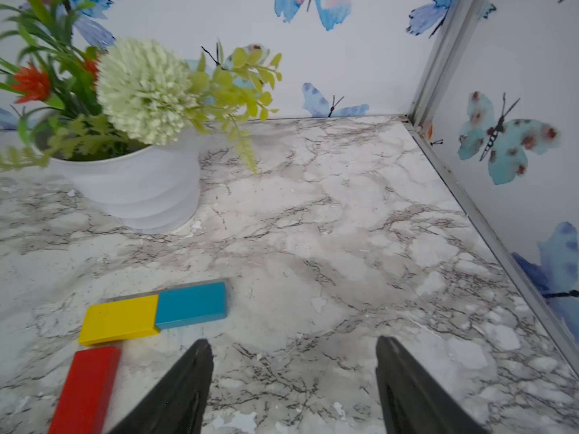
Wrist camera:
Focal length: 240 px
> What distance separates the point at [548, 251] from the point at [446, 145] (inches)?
~8.3 in.
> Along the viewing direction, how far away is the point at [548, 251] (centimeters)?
~30.0 cm.
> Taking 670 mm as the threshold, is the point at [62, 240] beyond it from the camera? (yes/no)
No.
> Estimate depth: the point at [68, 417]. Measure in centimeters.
~17.4 cm.
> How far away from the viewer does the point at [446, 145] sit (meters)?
~0.434 m.
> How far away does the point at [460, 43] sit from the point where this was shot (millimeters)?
~385 mm.
